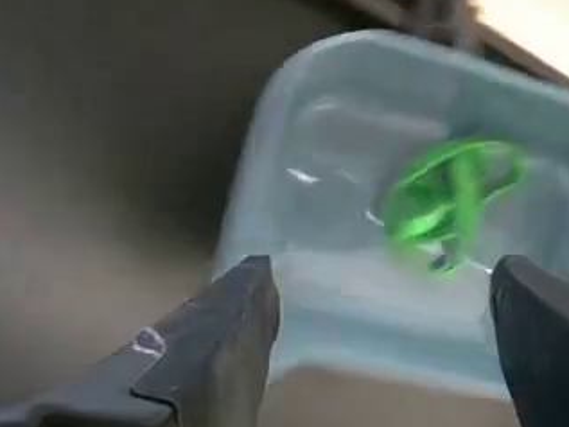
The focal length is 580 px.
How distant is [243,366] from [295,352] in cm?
11.4

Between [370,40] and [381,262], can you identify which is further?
[381,262]

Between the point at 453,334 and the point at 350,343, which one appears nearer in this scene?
the point at 350,343

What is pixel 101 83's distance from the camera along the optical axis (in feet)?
0.732

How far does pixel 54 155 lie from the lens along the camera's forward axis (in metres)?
0.224

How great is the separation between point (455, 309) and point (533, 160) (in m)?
0.070

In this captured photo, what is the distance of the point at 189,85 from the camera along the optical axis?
0.227 metres

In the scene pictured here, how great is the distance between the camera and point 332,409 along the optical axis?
245mm

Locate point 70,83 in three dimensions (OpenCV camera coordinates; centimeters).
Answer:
(-7.9, -4.9, 22.2)

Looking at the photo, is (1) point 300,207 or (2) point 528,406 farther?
(1) point 300,207

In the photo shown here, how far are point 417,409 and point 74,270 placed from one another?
152 mm

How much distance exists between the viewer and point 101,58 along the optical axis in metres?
0.222

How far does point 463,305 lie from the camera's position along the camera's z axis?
0.238 meters

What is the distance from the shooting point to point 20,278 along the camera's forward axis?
0.226 metres

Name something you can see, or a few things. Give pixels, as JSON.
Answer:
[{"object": "green rubber band", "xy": [447, 205]}]

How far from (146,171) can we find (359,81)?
0.289 feet

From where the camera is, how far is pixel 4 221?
0.224m

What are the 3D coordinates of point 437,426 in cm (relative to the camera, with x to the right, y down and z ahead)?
(6.7, 9.3, 25.1)
